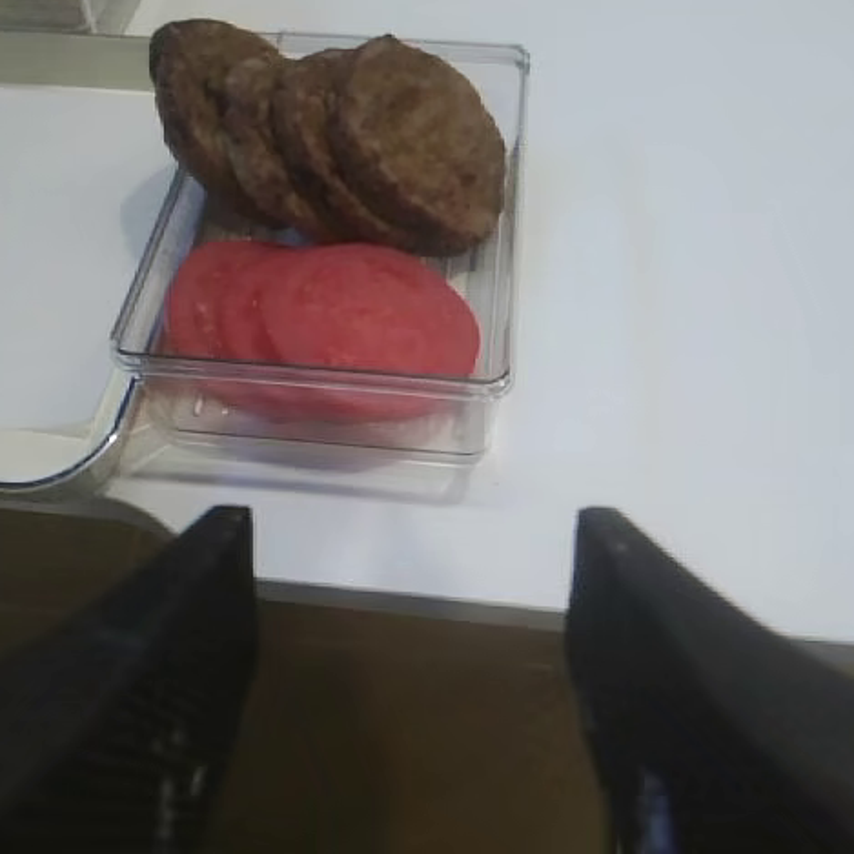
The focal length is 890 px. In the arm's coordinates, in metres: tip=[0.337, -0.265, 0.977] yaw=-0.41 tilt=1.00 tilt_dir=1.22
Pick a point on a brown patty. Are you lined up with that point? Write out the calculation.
Brown patty: pixel (417, 144)
Where the gripper would land if it went straight down: (466, 836)
Gap right in the picture ~ -0.009 m
Gap up in the picture ~ 0.244 m
Picture right, in the arm's axes = (cos(yaw), sin(yaw)) = (cos(-0.41), sin(-0.41)) = (0.917, -0.399)
Picture up, in the arm's axes = (-sin(yaw), cos(yaw)) = (0.399, 0.917)
Move = gap right * picture right + gap up * picture up = -0.009 * (0.917, -0.399) + 0.244 * (0.399, 0.917) = (0.089, 0.227) m
Goal = tip + move = (0.337, -0.265) + (0.089, 0.227) = (0.426, -0.038) m
Distance to move = sqrt(0.089**2 + 0.227**2) = 0.244 m
Lined up (within 0.02 m)? 0.244 >= 0.02, so no
